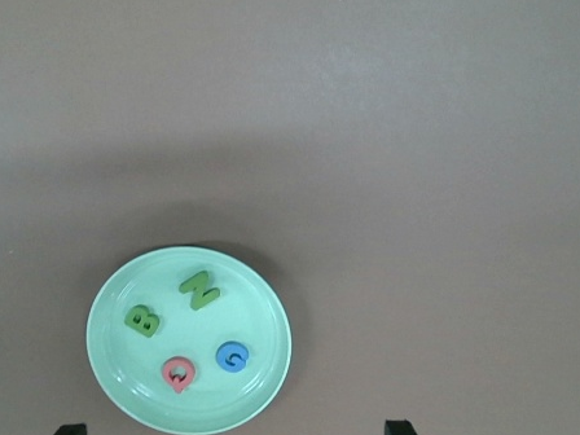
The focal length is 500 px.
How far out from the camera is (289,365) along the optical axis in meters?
0.505

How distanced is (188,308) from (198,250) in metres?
0.070

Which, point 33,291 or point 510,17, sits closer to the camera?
point 510,17

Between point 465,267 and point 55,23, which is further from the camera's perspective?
point 465,267

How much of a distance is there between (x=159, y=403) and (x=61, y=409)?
111 millimetres

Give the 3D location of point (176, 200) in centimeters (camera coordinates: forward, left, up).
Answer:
(47.1, 10.7, 1.6)

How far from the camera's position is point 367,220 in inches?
18.80

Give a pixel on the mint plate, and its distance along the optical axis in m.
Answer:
(118,364), 0.487 m

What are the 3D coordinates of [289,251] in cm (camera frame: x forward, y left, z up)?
(48.3, 0.1, -3.3)

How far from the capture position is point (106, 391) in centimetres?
47.4

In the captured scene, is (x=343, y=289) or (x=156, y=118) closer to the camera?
(x=156, y=118)

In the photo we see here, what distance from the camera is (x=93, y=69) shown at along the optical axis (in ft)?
1.466

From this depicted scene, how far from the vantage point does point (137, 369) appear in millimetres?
495

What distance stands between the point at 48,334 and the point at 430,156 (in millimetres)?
414

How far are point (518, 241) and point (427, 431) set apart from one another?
0.719 feet

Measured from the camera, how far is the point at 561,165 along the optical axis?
471 mm

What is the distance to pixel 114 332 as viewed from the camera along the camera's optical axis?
1.584 ft

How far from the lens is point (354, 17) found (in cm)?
44.4
